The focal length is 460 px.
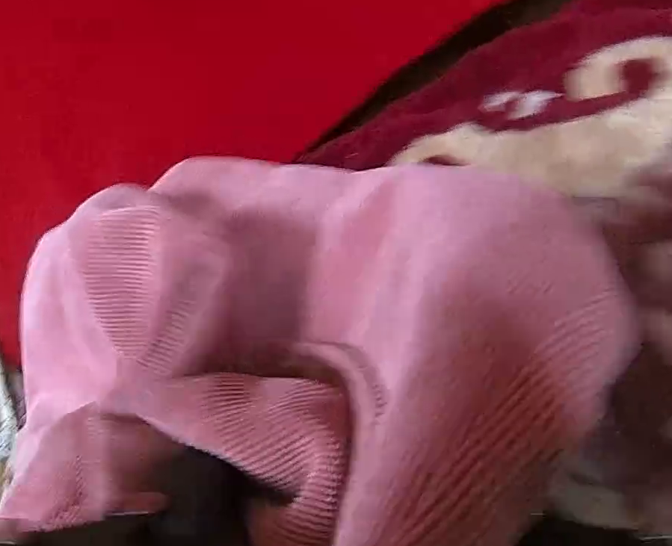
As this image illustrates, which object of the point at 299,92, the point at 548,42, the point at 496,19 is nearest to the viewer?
the point at 548,42

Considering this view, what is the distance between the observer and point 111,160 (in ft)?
1.33

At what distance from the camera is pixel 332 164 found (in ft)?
0.89

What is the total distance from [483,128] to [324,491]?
168mm

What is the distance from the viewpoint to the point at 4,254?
59.9cm

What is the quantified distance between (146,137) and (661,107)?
15.02 inches

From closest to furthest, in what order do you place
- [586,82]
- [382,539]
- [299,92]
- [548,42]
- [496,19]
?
[382,539] → [586,82] → [548,42] → [496,19] → [299,92]

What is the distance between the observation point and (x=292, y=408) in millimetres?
89

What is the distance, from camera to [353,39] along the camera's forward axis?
0.26m

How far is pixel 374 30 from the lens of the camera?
0.25m

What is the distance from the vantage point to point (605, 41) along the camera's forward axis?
0.16 meters

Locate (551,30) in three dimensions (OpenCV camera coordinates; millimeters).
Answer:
(109, -124, 192)

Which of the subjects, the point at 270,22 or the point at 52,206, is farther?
the point at 52,206

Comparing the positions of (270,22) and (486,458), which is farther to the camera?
(270,22)

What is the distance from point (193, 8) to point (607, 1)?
0.28m

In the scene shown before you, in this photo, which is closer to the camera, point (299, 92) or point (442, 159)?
point (442, 159)

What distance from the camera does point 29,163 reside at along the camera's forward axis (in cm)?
46.5

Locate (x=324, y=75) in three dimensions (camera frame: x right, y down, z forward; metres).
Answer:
(-0.007, -0.129, 0.281)

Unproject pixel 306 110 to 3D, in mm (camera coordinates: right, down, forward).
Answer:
(-20, -110, 299)

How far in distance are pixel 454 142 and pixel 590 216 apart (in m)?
0.08

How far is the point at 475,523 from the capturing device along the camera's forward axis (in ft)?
0.20

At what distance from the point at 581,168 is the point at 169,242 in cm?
13.8
